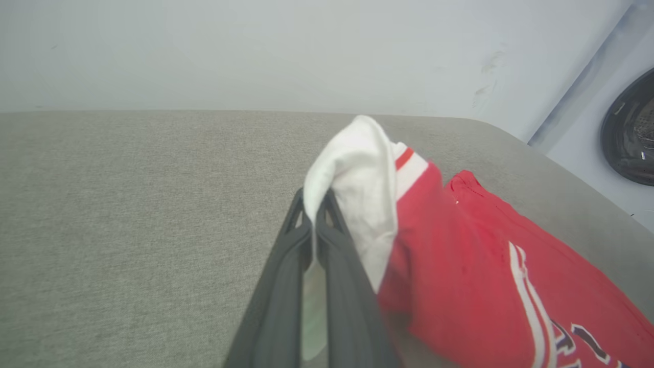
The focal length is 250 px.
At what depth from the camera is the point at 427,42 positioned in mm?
627

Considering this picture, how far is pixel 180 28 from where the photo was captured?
440 mm

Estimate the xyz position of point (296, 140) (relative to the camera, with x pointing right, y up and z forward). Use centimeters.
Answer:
(-3.9, 4.9, 34.4)

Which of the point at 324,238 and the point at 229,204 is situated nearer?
the point at 324,238

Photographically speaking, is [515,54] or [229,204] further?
[515,54]

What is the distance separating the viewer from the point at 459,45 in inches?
26.22

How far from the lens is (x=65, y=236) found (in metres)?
0.177

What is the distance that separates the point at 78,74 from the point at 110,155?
32.2 centimetres

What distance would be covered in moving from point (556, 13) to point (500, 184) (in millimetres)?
766

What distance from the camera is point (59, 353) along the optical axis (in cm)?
12.8

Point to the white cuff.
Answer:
(357, 174)

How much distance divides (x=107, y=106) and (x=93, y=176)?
13.65 inches

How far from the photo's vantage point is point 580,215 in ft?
1.137

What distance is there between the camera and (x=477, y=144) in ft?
1.529

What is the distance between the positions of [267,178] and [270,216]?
0.175ft

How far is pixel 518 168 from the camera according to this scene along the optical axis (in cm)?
41.9

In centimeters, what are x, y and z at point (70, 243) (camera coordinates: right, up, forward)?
(-18.7, -4.9, 17.5)
